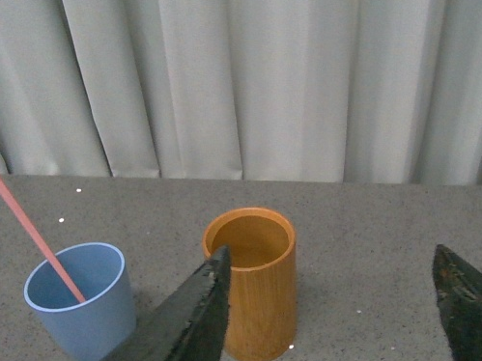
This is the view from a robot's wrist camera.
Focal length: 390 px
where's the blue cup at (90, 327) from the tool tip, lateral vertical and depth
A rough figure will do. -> 18 centimetres left, 21 centimetres down and 13 centimetres forward.
